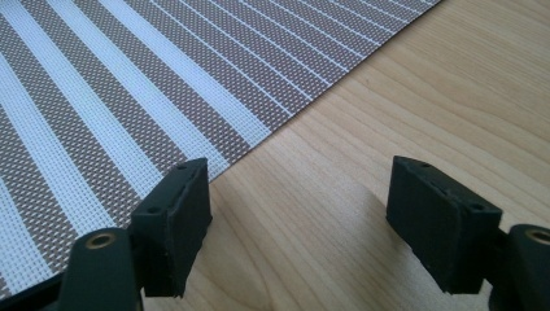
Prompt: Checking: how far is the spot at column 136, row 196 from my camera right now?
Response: 10.7 centimeters

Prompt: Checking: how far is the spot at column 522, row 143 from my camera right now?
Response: 12.0 centimeters

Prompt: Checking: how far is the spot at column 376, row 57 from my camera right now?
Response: 14.5 centimeters

